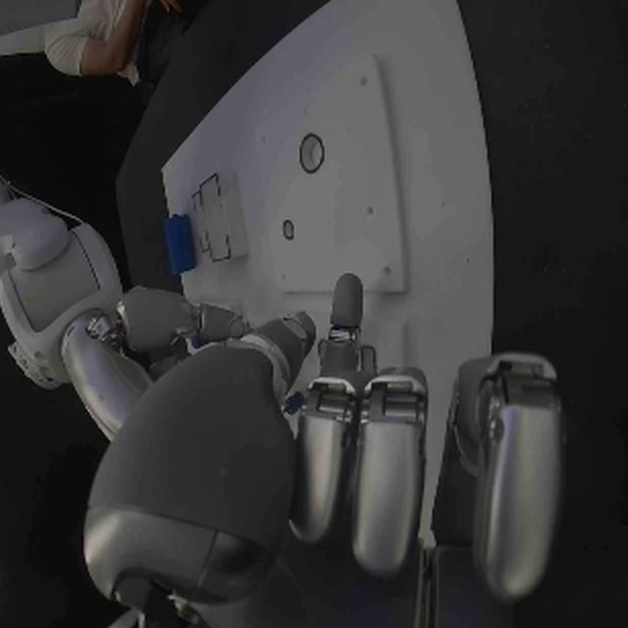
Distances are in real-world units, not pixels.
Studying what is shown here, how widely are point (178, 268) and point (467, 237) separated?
0.987ft

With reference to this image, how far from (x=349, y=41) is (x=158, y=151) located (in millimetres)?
334

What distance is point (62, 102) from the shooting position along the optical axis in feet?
2.423

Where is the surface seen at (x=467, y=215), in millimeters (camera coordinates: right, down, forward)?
(84, -44, 137)

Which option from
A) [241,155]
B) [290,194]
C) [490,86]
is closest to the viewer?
[490,86]

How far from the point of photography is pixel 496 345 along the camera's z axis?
14.1 cm

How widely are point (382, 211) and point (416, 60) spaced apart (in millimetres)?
76

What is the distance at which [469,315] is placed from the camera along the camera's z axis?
147 mm

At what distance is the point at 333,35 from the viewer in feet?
0.512

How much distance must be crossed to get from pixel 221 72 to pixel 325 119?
0.499 ft

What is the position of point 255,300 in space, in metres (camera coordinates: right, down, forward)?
(-0.056, -0.011, 0.267)

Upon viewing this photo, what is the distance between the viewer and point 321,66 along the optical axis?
167mm

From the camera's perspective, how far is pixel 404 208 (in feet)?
0.515

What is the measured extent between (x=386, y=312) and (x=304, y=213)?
0.262ft

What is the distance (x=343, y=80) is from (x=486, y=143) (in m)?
0.088

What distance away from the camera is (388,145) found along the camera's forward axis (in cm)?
14.7

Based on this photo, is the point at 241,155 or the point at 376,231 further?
the point at 241,155

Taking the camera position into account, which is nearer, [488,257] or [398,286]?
[488,257]

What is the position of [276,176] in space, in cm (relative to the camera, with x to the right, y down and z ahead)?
(-2.8, -8.6, 20.6)

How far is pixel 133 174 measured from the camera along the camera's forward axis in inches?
17.50

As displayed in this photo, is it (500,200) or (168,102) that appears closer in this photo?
(500,200)

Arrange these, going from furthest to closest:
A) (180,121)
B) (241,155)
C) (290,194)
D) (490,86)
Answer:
(180,121) → (241,155) → (290,194) → (490,86)

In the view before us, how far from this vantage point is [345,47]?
0.504ft
